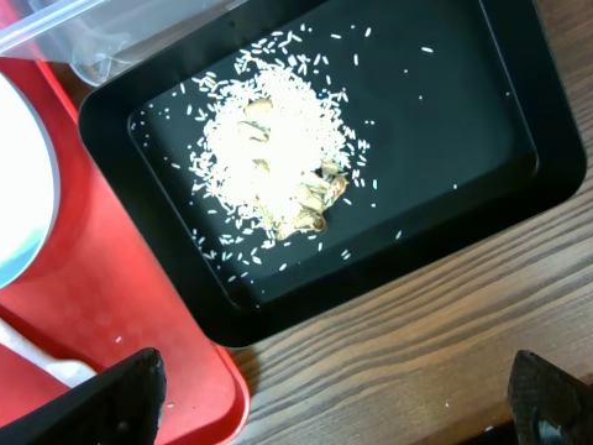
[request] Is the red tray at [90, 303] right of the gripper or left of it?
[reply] left
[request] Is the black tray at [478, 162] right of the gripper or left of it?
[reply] right
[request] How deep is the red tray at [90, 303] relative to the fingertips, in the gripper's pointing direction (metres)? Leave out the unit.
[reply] 0.178
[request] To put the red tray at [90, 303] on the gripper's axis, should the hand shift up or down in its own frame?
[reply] down
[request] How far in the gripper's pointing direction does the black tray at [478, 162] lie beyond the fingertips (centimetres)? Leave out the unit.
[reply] 19.8
